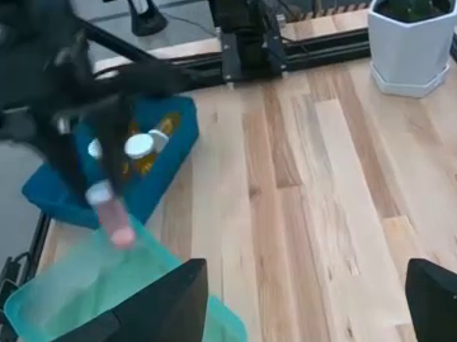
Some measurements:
- What side-to-side motion aligns the claw with the bottle seen at (105, 203)?
- Left 6.0 inches
- How far ahead along the tool axis is the bottle seen at (105, 203) from the TCP?
- 9.6 inches
